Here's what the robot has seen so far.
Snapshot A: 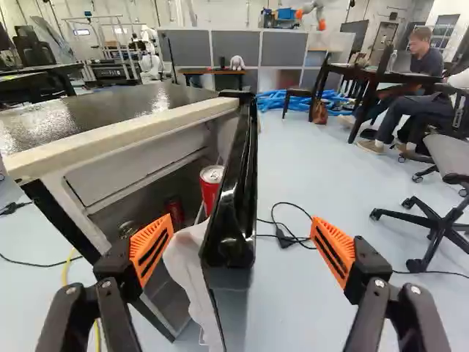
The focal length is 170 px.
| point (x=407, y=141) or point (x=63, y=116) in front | point (x=63, y=116) |
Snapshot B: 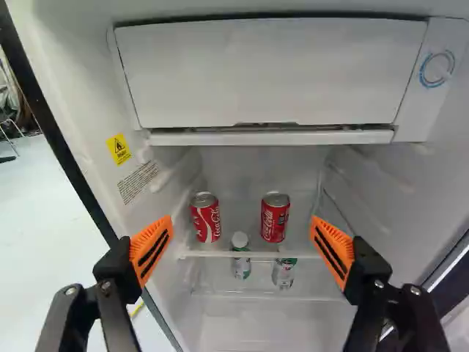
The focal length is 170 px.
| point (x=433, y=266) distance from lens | 0.8 ft |
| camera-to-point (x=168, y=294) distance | 1.1 ft |
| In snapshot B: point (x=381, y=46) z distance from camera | 0.6 ft |
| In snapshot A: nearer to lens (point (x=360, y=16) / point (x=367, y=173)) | point (x=367, y=173) |
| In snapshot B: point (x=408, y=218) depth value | 0.9 ft |
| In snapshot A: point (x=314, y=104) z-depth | 9.0 ft |
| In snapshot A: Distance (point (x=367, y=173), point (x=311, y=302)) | 4.5 ft |
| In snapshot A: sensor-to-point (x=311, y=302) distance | 2.6 ft |
